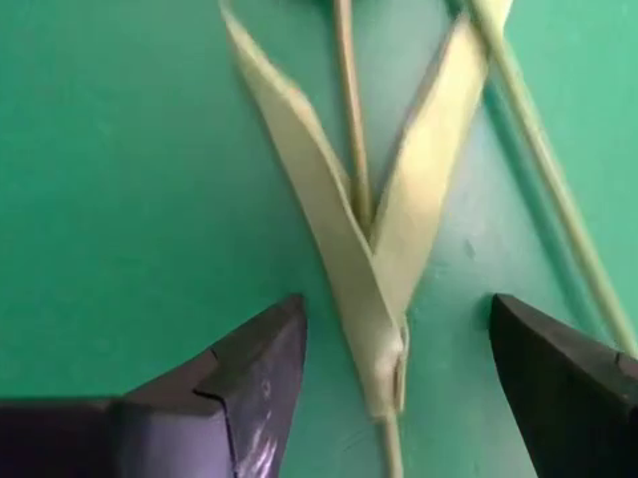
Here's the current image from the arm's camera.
Given the loose thin stem located at <553, 174> and the spot at <566, 388>, return the one closer to the camera. -> the spot at <566, 388>
Depth to the spot at <63, 90>, please. [inches] -> 4.6 inches
Distance of the spot at <411, 298> from the lens (inches)? -> 4.3 inches
Distance of the spot at <508, 328> from the lens (inches)? -> 3.5 inches
Estimate how far from the lens the spot at <257, 136> is. [inches] -> 4.4 inches
What's the camera depth reading for the spot at <475, 373> (inches)? -> 4.3 inches
What's the depth to the spot at <596, 418> (inches)? -> 2.4 inches
